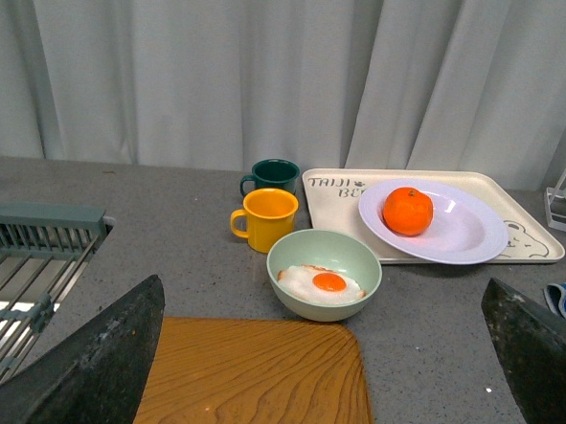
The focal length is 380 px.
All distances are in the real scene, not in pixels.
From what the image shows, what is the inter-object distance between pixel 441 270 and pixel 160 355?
0.389 meters

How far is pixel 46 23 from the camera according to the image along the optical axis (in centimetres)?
61.2

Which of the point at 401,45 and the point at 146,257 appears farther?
the point at 401,45

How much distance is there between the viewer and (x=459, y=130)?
69.6 cm

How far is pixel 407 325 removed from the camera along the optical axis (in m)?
0.444

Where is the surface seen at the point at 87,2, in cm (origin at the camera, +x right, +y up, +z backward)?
(-30.8, 33.1, -60.6)

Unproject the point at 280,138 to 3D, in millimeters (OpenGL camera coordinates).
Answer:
(-5, 139, -726)

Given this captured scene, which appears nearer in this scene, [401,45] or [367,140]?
[401,45]

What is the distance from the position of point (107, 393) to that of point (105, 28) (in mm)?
705

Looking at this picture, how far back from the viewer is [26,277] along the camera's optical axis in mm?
563

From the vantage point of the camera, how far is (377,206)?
0.628 metres

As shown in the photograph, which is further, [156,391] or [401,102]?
[401,102]

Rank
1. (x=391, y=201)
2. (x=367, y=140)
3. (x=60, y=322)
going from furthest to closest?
(x=367, y=140)
(x=391, y=201)
(x=60, y=322)

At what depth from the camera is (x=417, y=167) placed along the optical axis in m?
0.745

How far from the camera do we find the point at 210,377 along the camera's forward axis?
361 millimetres

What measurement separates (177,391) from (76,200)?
0.435 metres

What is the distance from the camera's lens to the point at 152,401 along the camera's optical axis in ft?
1.108

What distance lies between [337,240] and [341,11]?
0.360 metres

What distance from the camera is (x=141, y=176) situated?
2.392ft

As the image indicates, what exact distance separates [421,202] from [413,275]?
112 mm

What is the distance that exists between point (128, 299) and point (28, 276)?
1.957 feet

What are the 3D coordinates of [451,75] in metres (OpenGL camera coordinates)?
(0.280, 0.228, -0.635)

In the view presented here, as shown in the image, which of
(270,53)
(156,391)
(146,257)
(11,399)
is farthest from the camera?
(270,53)
